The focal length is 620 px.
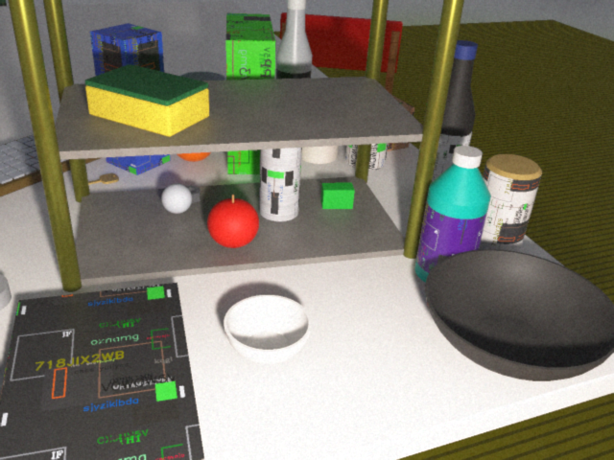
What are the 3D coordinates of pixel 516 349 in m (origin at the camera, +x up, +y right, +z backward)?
(-0.124, 0.217, -0.643)

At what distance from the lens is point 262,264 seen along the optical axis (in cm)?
74.6

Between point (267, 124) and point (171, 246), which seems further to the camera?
point (171, 246)

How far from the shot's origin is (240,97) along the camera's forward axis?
0.78m

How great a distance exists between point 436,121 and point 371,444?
35.2cm

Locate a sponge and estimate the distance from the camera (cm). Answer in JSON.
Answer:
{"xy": [148, 99], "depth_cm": 64.6}

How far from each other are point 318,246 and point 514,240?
245 mm

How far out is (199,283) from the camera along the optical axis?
71.7cm

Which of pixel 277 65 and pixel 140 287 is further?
pixel 277 65

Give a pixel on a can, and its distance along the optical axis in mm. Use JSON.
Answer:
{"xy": [508, 200], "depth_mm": 742}

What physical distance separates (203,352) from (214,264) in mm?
140

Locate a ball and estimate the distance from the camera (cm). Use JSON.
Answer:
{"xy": [177, 198], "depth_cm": 80.5}

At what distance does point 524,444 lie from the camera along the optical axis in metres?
1.67

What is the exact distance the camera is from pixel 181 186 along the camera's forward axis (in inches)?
32.12

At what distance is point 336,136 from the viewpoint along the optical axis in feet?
2.25

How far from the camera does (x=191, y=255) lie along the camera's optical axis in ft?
2.46

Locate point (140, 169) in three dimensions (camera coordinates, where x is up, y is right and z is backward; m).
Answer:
(0.092, -0.252, -0.937)

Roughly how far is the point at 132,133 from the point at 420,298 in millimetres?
369

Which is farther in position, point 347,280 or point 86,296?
point 347,280

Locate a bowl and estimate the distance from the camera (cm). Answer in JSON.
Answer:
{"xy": [268, 328], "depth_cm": 64.7}

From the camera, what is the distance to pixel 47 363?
0.57 meters
